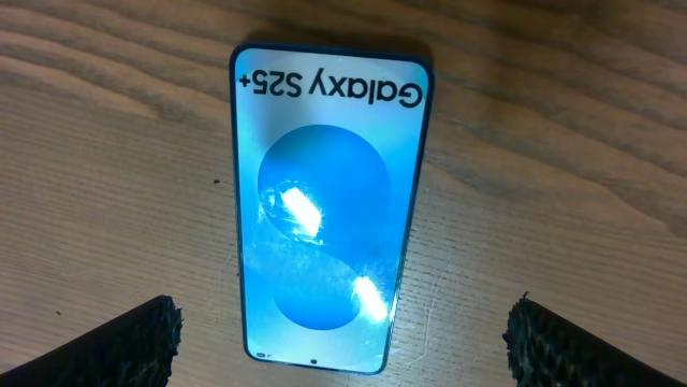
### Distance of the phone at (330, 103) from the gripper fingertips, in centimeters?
7.6 cm

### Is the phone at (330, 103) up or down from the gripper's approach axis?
up

